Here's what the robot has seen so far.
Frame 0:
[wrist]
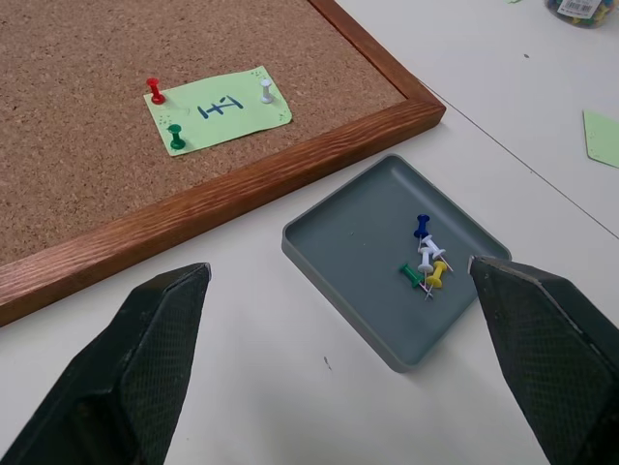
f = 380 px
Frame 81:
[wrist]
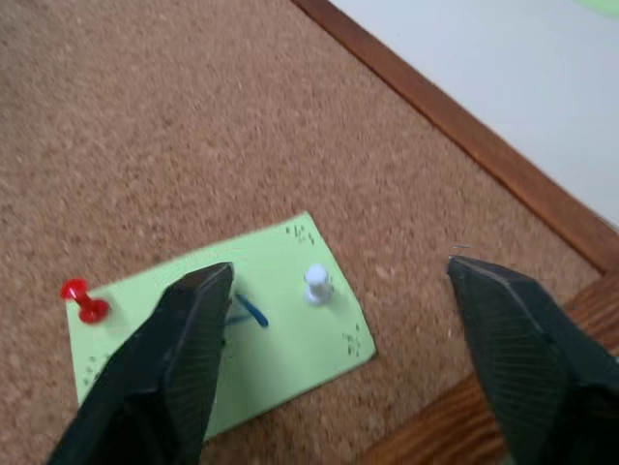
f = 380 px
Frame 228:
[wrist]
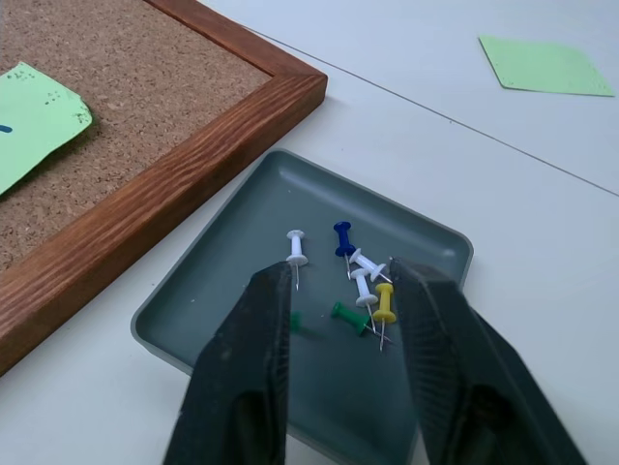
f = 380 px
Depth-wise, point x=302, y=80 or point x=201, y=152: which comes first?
Point x=201, y=152 is nearer.
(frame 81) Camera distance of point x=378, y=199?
Roughly 5.3 inches.
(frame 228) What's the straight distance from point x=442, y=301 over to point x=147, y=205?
approx 4.1 inches
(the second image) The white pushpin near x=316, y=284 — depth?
I'd estimate 4.0 inches.
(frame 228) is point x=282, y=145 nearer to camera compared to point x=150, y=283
no
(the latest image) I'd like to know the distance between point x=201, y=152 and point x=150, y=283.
Estimated: 2.1 inches.
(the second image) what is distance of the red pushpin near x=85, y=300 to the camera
That's 3.9 inches.
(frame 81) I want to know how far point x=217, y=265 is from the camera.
4.1 inches, roughly.
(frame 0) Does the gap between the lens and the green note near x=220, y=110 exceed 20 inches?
no
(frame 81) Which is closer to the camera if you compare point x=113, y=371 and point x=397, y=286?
Point x=113, y=371 is nearer.
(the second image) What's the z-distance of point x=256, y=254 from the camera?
I'd say 4.6 inches.
